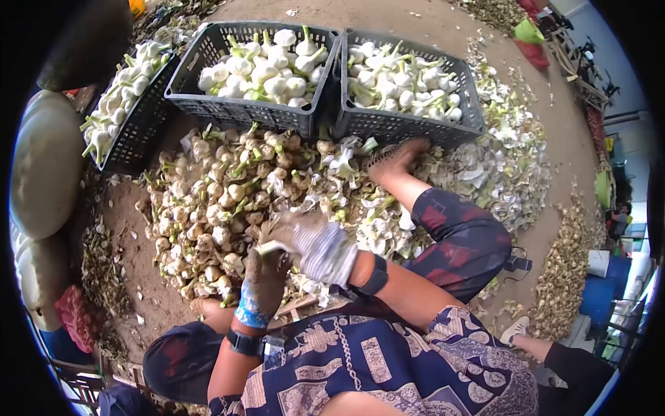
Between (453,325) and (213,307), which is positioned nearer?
(453,325)

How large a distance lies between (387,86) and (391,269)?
0.430 meters

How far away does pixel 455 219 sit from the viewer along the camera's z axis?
1.351ft

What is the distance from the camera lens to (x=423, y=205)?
49.2 cm

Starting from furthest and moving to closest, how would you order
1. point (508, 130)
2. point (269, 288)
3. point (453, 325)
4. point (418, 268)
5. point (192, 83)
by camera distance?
point (508, 130) > point (192, 83) > point (418, 268) > point (269, 288) > point (453, 325)

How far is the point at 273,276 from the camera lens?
320 millimetres

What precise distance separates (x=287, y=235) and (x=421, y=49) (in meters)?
0.664

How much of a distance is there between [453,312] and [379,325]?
0.383 ft

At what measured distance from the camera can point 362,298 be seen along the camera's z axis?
1.055 feet

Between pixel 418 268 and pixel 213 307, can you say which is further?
pixel 213 307

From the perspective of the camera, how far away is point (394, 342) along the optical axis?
0.241 meters

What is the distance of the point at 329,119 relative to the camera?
66.9cm

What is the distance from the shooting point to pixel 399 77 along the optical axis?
1.568ft

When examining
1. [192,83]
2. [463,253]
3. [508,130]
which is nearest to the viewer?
[463,253]

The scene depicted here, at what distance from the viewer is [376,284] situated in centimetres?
29.7

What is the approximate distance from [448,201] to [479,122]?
304mm

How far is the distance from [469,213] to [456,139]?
325 mm

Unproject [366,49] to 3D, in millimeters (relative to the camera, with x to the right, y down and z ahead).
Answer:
(92, -440, 473)

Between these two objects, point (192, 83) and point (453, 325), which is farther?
point (192, 83)

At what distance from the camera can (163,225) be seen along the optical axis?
520mm

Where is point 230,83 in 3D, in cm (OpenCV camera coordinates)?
(-27.3, -33.1, 45.9)

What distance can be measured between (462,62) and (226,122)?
0.804 metres

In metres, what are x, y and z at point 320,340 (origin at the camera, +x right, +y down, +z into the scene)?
(-0.018, 0.196, 0.278)
